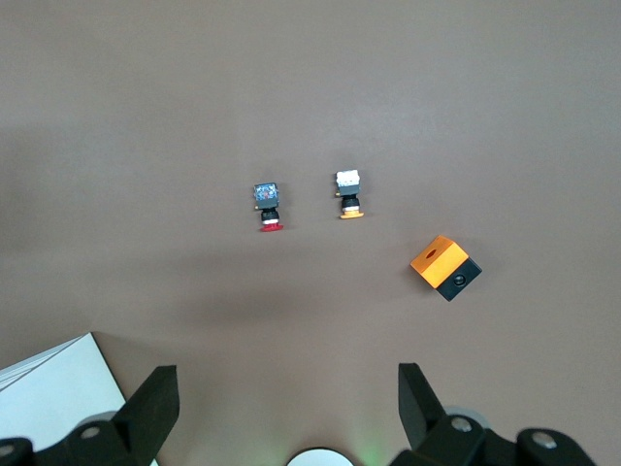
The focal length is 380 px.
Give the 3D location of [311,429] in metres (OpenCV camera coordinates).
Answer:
(-0.002, 0.366, 0.701)

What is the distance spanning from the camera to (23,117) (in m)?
0.623

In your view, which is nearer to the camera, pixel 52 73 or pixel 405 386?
pixel 405 386

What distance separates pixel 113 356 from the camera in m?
0.683

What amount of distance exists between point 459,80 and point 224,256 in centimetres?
48.7

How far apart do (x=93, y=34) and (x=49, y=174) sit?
0.796ft

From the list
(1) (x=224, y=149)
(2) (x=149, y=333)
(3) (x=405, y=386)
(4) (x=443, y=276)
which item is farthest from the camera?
(2) (x=149, y=333)

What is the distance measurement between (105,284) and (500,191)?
0.704 metres

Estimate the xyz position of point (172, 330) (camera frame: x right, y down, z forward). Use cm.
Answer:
(-25.3, 17.3, 67.4)

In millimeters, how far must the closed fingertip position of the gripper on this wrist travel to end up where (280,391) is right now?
576

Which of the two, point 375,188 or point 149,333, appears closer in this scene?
point 375,188

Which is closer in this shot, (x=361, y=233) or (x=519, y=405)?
(x=361, y=233)

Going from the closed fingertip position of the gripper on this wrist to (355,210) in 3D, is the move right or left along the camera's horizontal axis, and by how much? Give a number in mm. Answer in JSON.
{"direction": "right", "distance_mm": 80}

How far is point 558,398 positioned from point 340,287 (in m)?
0.454

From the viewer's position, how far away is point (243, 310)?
66.7 cm

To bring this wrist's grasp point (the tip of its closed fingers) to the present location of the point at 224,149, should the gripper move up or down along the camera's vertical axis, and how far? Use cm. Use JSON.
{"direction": "up", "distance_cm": 20.1}

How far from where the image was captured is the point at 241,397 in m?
0.693

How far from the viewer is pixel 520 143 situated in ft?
2.017

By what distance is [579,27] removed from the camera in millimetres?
586

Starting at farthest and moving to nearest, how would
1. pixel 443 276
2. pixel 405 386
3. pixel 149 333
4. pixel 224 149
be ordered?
pixel 149 333, pixel 224 149, pixel 443 276, pixel 405 386

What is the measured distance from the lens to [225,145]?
2.049 ft

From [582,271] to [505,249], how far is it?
14.3 centimetres

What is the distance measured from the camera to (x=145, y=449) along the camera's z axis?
0.121 meters

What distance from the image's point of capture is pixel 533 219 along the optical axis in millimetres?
633

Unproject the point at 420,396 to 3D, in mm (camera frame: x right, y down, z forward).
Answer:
(35, 53, 122)

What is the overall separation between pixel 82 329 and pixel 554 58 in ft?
3.040

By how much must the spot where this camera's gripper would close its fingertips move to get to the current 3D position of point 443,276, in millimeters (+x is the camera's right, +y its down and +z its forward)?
(212, 4, 411)
